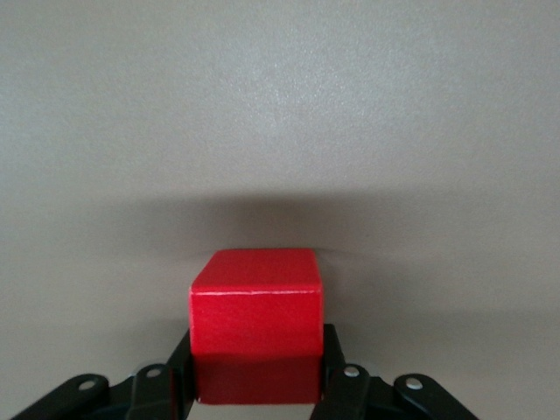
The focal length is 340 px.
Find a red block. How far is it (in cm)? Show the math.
Location: (255, 299)
Edge pixels: (190, 326), (322, 326)
Apparent span = 322 − 190 = 132 px
Real span ≈ 4.6 cm
Distance = focal length × real span / apparent span = 340 × 4.6 / 132 = 11.8 cm
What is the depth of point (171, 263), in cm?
16.5
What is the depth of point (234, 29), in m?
0.147
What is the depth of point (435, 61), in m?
0.146
